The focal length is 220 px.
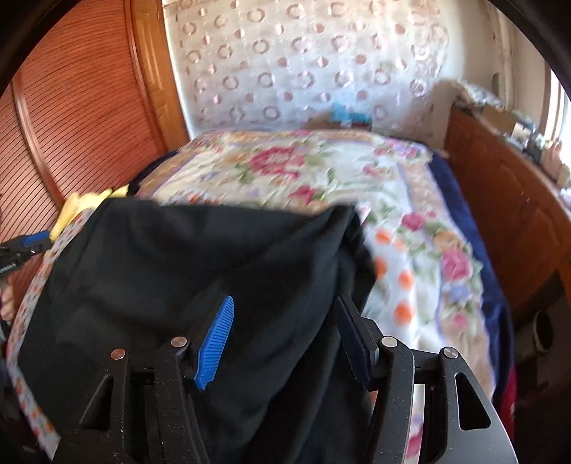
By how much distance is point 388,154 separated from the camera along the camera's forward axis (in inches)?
35.82

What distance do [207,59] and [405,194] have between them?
1914mm

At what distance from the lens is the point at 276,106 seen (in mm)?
1651

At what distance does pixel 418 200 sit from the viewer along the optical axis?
0.680 meters

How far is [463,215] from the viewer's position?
24.42 inches

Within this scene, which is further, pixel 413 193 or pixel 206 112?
pixel 206 112

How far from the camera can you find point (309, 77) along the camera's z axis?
1406 millimetres

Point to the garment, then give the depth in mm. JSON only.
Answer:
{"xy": [185, 271], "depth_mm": 197}

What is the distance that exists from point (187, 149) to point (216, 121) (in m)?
0.991

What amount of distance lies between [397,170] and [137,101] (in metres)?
1.293

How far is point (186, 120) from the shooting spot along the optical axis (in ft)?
6.178

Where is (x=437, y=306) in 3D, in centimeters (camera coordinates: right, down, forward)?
(36.7, 15.0, 43.7)

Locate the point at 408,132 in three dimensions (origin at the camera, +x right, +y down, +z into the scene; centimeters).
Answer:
(100.2, -91.1, 147.5)

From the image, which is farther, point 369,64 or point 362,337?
point 369,64

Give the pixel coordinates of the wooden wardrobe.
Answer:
(71,118)

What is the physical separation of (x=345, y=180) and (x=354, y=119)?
1024 millimetres

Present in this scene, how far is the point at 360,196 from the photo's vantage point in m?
0.691

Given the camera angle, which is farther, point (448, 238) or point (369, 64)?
point (369, 64)

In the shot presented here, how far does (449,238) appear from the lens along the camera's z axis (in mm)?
558
